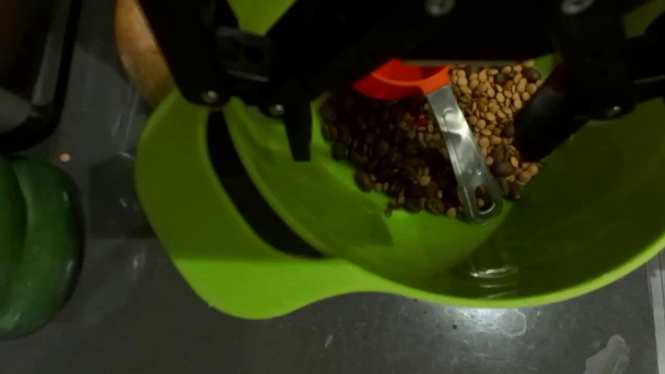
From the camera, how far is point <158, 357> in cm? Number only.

26.2

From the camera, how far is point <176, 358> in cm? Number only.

26.3

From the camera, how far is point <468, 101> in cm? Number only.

27.2

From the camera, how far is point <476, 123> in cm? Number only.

27.2

